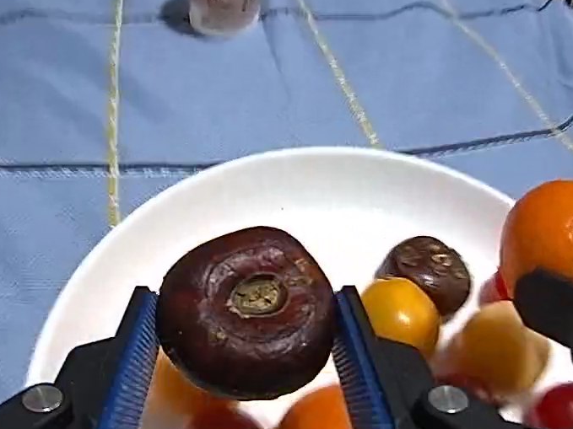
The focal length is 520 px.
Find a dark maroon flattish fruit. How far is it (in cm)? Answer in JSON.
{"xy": [248, 304], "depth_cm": 11.0}
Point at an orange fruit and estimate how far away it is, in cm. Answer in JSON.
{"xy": [567, 228], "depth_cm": 12.0}
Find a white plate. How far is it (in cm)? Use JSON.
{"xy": [346, 201], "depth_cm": 24.7}
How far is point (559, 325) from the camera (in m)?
0.110
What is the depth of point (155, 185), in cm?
27.9
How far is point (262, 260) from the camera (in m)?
0.117
